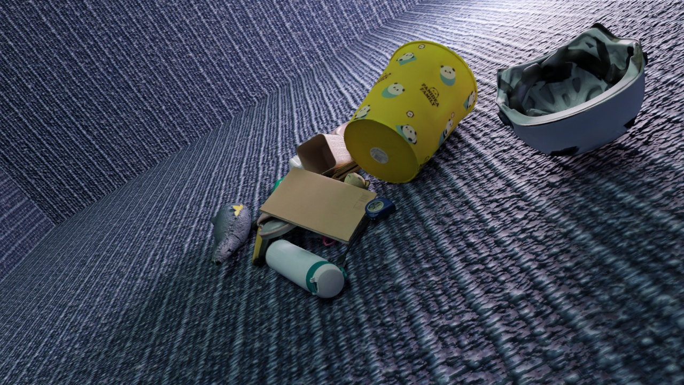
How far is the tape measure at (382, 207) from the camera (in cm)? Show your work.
Opposite edges: (366, 215), (391, 201)
Real size across the line of sight ≈ 5.8 cm
Size in pixels = sqrt((391 - 366)^2 + (215 - 201)^2) = 29 px
Focal length ≈ 490 px
Depth = focal length * real size / size in pixels = 490 * 5.8 / 29 = 98.0 cm
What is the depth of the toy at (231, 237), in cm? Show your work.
Opposite edges: (224, 204), (225, 260)
Real size across the line of sight ≈ 14.9 cm
Size in pixels = sqrt((225 - 224)^2 + (260 - 204)^2) = 56 px
Depth = focal length * real size / size in pixels = 490 * 14.9 / 56 = 130.4 cm
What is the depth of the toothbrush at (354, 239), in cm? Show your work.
Opposite edges: (368, 217), (338, 267)
Real size across the line of sight ≈ 11.5 cm
Size in pixels = sqrt((368 - 338)^2 + (267 - 217)^2) = 58 px
Depth = focal length * real size / size in pixels = 490 * 11.5 / 58 = 97.2 cm
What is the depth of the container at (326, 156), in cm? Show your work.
Opposite edges: (303, 168), (346, 147)
Real size across the line of sight ≈ 11.7 cm
Size in pixels = sqrt((346 - 303)^2 + (168 - 147)^2) = 48 px
Depth = focal length * real size / size in pixels = 490 * 11.7 / 48 = 119.4 cm
